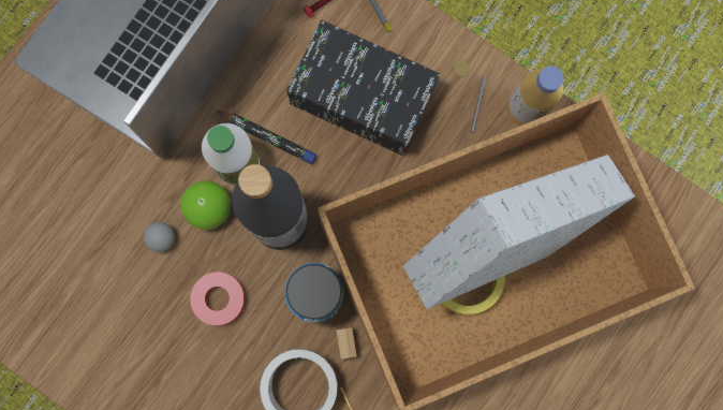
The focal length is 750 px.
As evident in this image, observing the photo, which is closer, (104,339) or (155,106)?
(155,106)

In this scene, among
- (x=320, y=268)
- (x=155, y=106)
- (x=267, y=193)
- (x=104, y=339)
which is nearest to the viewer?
(x=267, y=193)

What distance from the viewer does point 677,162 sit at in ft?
6.353

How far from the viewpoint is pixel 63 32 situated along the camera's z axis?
40.66 inches

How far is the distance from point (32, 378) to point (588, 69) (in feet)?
5.043

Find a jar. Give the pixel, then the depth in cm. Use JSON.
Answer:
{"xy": [314, 292], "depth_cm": 89.7}

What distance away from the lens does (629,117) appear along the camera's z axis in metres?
1.952

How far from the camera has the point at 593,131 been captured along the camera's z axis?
982 mm

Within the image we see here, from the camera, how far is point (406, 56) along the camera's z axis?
3.453 feet

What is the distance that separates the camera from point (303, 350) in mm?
940

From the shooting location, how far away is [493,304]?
0.999m

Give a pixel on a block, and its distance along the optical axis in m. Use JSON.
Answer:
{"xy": [347, 342], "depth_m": 0.964}

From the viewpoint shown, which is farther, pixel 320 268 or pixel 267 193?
pixel 320 268

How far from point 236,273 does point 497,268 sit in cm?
35.3

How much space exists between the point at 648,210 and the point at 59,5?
0.821 m

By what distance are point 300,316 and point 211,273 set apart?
0.156 metres

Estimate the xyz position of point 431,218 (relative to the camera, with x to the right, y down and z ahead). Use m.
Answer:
(0.095, 0.018, 1.015)

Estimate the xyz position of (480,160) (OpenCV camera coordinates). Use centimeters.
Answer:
(16.0, -6.0, 101.5)

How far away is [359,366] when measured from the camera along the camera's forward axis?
985 mm
